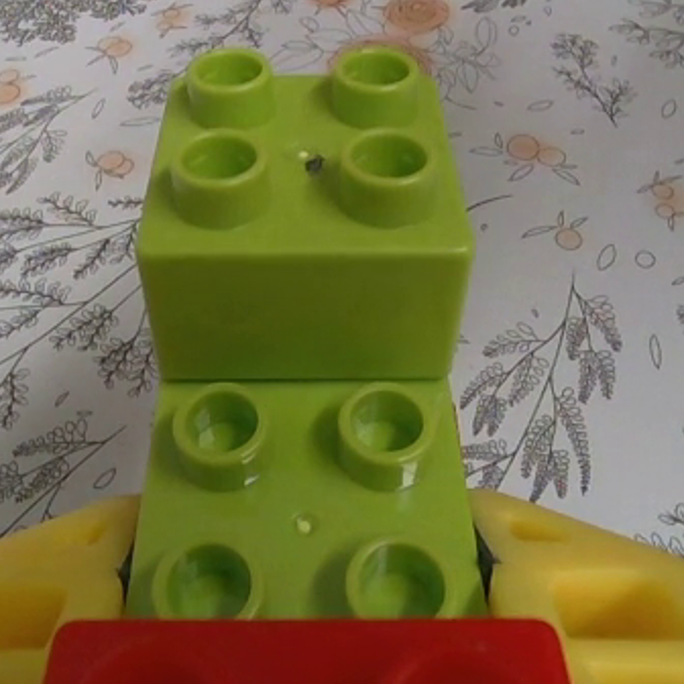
Q1. Suppose something hits the red two-by-two studded plastic brick near (469, 672) on the side next to the lime green lego brick near (302, 499). Does the red two-by-two studded plastic brick near (469, 672) move right or left in the image? Format: JSON
A1. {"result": "right"}

Q2. Using only one horizontal arrow key, which one, left or right, walks a crosshair from the red two-by-two studded plastic brick near (469, 672) onto the lime-green studded brick near (306, 245)? Format: JSON
A2. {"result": "left"}

Q3. If this picture were rotated 90 degrees counterclockwise, which of the red two-by-two studded plastic brick near (469, 672) or the lime-green studded brick near (306, 245) would be further left? Format: JSON
A3. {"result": "the lime-green studded brick"}

